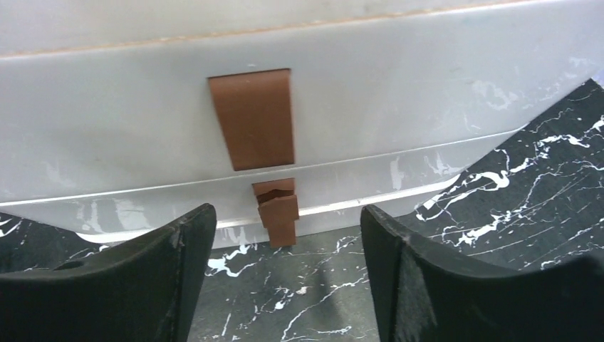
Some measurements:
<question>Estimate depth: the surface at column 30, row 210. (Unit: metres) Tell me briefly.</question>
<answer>Roughly 0.135 m.</answer>
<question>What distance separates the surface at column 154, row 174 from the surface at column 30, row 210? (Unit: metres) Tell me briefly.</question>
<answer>About 0.069 m apart.</answer>
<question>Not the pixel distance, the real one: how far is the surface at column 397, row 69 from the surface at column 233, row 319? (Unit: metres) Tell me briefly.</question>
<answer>The distance is about 0.237 m.</answer>
